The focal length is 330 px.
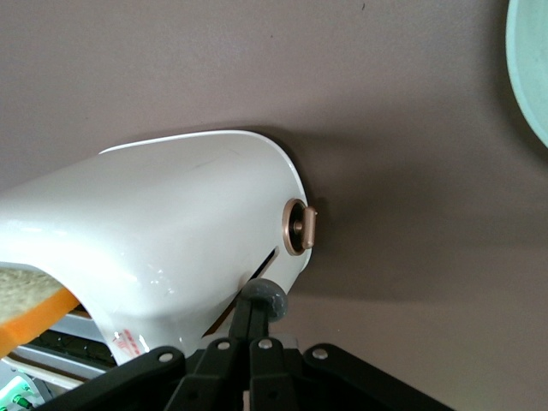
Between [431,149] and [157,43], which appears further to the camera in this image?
[157,43]

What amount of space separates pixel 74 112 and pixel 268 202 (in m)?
0.25

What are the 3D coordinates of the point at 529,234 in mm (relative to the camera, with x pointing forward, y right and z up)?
(211, 163, -18)

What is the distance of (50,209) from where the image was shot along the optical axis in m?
0.16

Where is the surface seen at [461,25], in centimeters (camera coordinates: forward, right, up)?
(17.9, 10.0, 9.9)

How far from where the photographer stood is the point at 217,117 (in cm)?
26.5

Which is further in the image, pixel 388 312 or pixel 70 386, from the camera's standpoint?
pixel 388 312

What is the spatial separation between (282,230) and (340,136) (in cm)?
7.9

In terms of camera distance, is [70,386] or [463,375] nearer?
[70,386]

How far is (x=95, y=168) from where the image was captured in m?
0.20

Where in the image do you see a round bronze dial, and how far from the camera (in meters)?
[299, 226], 0.226 meters

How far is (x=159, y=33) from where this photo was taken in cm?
25.3

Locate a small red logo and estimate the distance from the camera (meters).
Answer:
(128, 342), 0.144 meters

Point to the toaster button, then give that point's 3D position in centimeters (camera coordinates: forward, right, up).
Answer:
(265, 296), at (15.6, -0.6, -4.3)

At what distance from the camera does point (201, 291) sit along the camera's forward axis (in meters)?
0.15

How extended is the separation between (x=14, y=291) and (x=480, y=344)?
0.32m

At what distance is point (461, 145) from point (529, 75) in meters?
0.05

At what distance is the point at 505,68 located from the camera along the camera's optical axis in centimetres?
17.9

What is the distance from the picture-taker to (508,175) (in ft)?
0.66

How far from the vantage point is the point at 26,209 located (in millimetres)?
161
